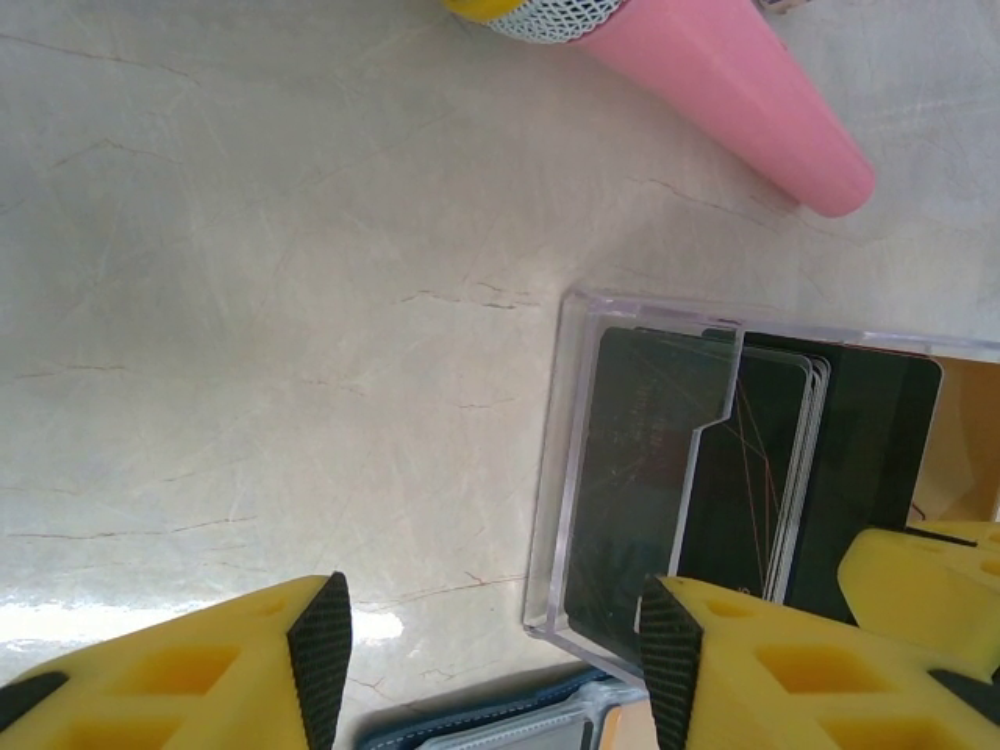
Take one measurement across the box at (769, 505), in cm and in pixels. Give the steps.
Physical size ≈ 9.5 cm
Opposite edges: (541, 477), (907, 522)
Apparent size = √((907 − 541)² + (522 − 477)²) = 369 px
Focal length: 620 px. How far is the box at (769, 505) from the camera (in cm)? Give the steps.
Distance from the camera = focal length × physical size ÷ apparent size = 620 × 9.5 ÷ 369 = 16.0 cm
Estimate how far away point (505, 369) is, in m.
0.166
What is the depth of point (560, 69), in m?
0.156
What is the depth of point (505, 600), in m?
0.183
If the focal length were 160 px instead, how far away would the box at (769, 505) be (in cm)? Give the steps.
Distance from the camera = focal length × physical size ÷ apparent size = 160 × 9.5 ÷ 369 = 4.1 cm
